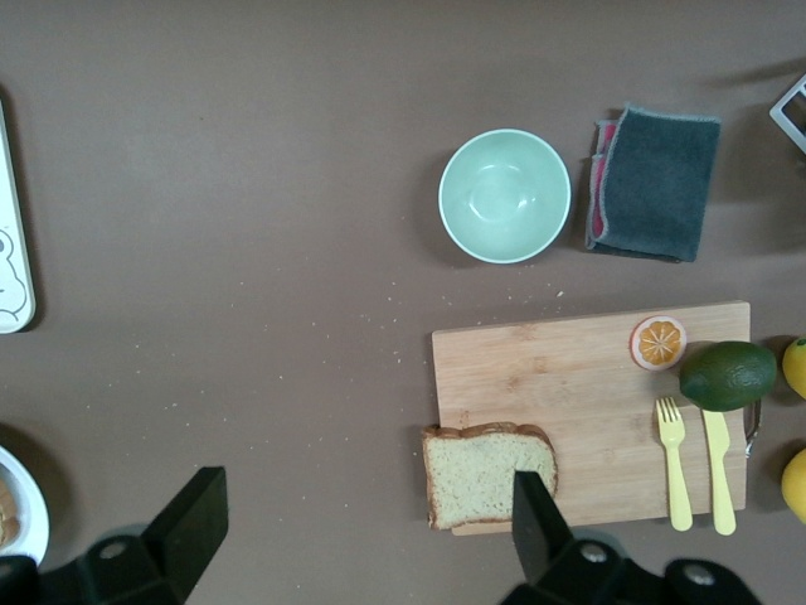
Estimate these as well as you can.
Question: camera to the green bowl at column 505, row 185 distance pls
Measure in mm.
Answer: 475

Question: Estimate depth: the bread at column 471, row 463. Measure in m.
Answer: 0.516

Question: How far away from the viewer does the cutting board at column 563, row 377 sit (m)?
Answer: 0.515

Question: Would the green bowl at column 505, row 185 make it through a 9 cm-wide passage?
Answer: No.

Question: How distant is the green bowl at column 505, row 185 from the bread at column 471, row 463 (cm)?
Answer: 28.8

